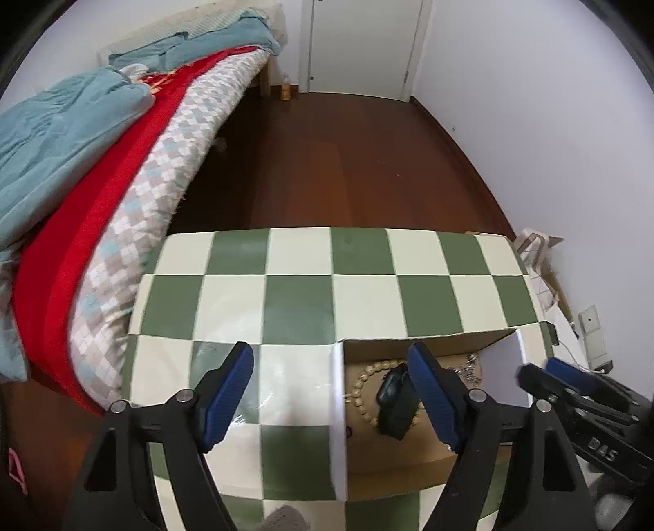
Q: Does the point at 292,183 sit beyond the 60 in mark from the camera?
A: No.
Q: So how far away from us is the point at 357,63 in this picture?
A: 143.9 cm.
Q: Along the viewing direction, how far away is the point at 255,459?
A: 18.1 cm.
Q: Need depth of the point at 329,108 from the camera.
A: 149.6 cm.
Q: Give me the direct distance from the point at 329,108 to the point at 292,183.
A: 93.3 cm.
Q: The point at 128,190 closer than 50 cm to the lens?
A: Yes.
